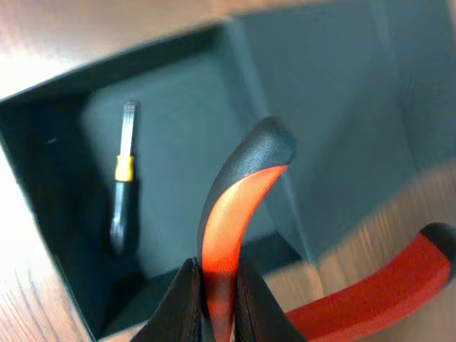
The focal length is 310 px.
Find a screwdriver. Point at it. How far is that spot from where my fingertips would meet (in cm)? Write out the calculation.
Where the fingertips would meet: at (214, 282), depth ≈ 9.5 cm
Screwdriver: at (123, 218), depth ≈ 29.6 cm
Ahead = object depth - fingertip depth = 29.6 - 9.5 = 20.1 cm
Right of the fingertips ≈ -8.7 cm
Down from the fingertips ≈ 1.3 cm
Distance = √(ahead² + right² + down²) = √(20.1² + (-8.7)² + 1.3²) = 21.9 cm
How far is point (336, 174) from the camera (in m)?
0.270
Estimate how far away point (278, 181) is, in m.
0.248
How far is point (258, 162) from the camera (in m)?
0.068
